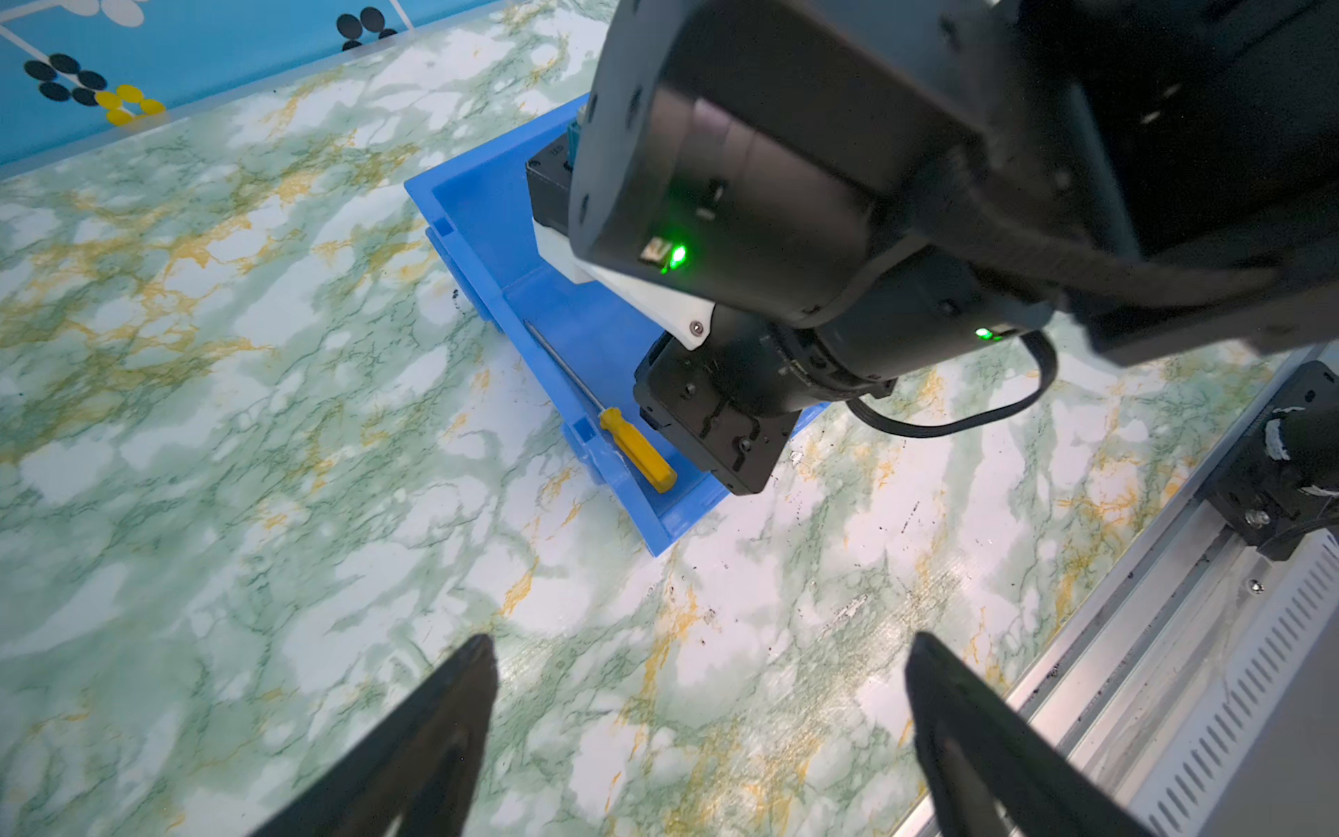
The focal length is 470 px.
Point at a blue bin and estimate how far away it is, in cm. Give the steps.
Pixel: (471, 196)
Endpoints: (494, 140), (674, 541)
Size in the image = √((674 − 494)² + (541 − 140)²) = 440 px
True size ≈ 24.6 cm
Distance = focal length × true size ÷ size in the image = 470 × 24.6 ÷ 440 = 26.3 cm
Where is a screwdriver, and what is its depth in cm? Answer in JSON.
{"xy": [644, 457], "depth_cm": 32.7}
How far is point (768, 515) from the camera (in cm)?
34.0
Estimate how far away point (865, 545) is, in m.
0.34
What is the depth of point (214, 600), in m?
0.28
